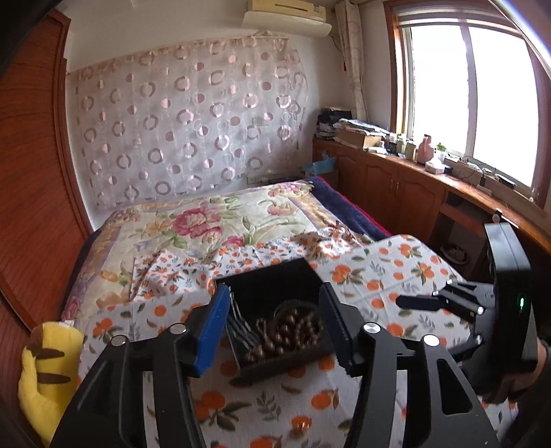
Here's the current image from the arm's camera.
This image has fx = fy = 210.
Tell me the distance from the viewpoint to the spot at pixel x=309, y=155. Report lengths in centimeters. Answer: roughly 218.1 cm
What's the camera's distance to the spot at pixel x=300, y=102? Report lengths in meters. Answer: roughly 1.840 m
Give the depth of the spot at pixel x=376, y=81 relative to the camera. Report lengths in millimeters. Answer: roughly 1485 mm
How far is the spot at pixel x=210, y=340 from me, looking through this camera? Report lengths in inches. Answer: roughly 3.0 in
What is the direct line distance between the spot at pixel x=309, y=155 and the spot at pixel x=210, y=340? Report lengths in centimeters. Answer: roughly 232.7 cm
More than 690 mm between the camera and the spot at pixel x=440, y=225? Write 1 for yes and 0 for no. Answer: 1
